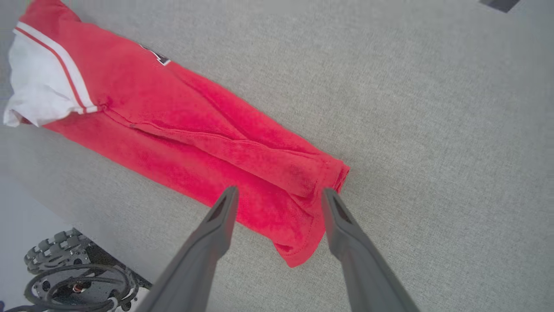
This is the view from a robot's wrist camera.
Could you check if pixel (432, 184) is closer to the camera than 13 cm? No.
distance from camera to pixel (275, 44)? The depth of pixel (275, 44) is 24.3 cm.
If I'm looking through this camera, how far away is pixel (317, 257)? The picture puts pixel (317, 257) at a depth of 21.2 cm.
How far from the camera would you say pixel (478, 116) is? In camera coordinates, pixel (478, 116) has a depth of 22.1 cm.
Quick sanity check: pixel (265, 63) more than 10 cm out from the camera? Yes.
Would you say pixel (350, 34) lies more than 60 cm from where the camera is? No.
